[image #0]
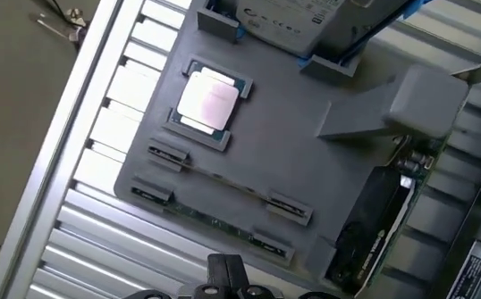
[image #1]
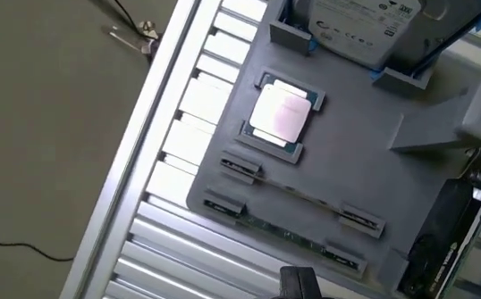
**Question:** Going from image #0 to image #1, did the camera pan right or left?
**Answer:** left

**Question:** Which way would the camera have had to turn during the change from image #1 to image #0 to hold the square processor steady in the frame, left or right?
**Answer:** left

